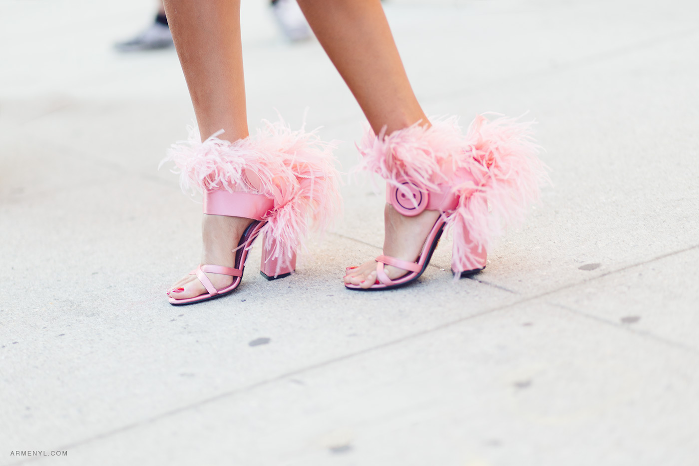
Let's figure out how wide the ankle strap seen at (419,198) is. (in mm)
35 millimeters
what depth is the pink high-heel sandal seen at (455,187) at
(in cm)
136.8 centimeters
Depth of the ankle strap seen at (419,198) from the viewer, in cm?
137.9 centimeters
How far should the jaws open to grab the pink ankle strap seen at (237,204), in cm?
3.1 centimeters
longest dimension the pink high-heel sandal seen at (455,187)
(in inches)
11.0 inches
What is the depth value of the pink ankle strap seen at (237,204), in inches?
57.6 inches
